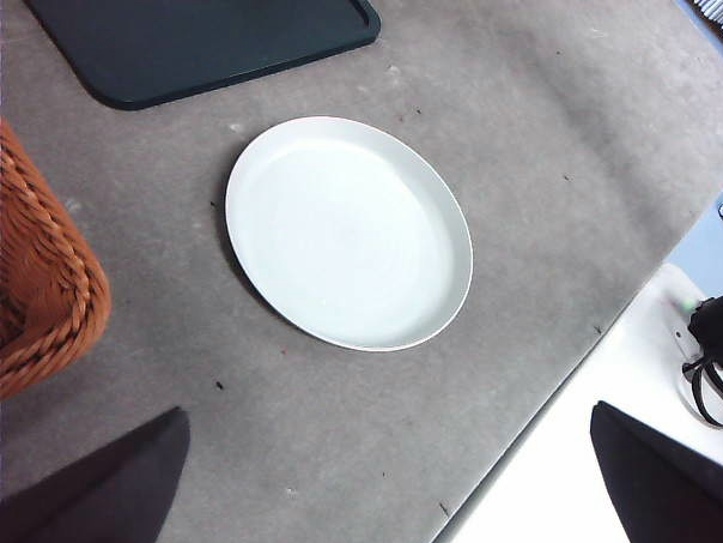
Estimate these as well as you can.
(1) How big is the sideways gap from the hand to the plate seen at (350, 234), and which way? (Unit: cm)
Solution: That's 3.2 cm left.
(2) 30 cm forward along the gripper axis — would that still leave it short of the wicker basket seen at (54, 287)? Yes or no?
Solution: No.
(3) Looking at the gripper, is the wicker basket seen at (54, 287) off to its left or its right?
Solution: The answer is left.
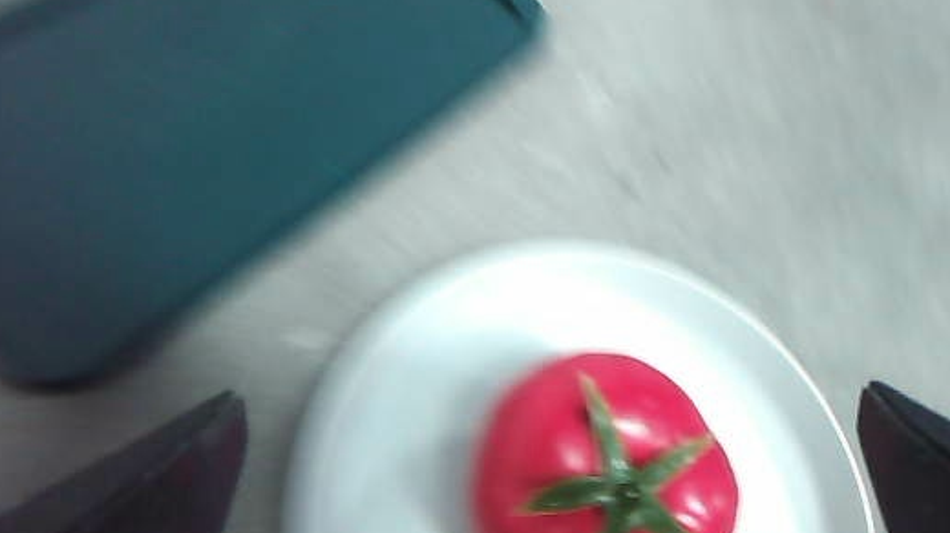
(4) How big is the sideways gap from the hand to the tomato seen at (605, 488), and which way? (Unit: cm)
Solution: That's 1.2 cm right.
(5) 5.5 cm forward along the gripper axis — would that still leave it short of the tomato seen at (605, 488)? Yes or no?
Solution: Yes.
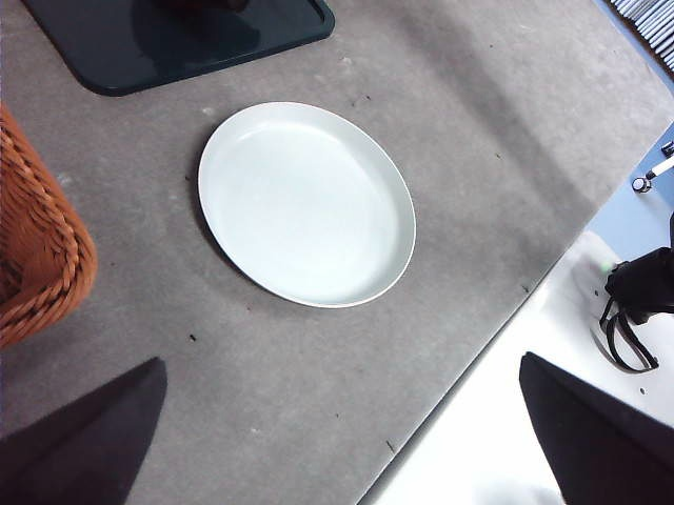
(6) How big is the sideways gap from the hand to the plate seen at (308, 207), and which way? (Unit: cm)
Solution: That's 3.2 cm left.
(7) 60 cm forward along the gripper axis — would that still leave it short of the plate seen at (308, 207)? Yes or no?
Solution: No.
